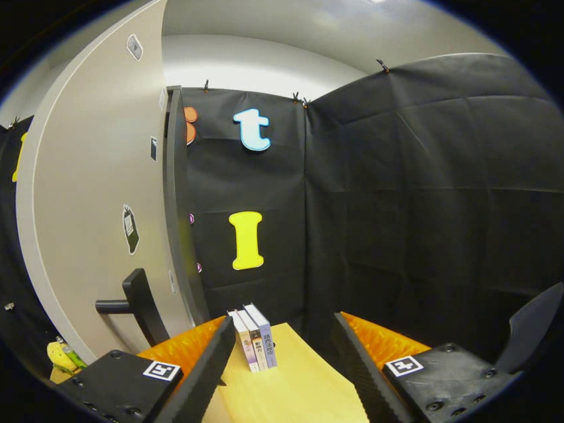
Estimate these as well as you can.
How far away from the viewer does the spot at (358, 281) sit? Reply in plain English.

Looking through the camera, the spot at (358, 281) is about 88.2 centimeters away.

How far away from the viewer does the spot at (224, 80) sit? Reply in plain English.

Looking through the camera, the spot at (224, 80) is about 91.7 centimeters away.

How far away from the viewer does the spot at (262, 388) sit? Reply in plain English.

Looking through the camera, the spot at (262, 388) is about 40.9 centimeters away.

How far away from the viewer does the spot at (422, 136) sit? Reply in plain English.

Looking through the camera, the spot at (422, 136) is about 60.5 centimeters away.

How far away from the viewer does the spot at (281, 162) sit? Reply in plain English.

Looking through the camera, the spot at (281, 162) is about 105.6 centimeters away.

How far away from the viewer does the spot at (295, 105) sit? Reply in plain English.

Looking through the camera, the spot at (295, 105) is about 111.2 centimeters away.

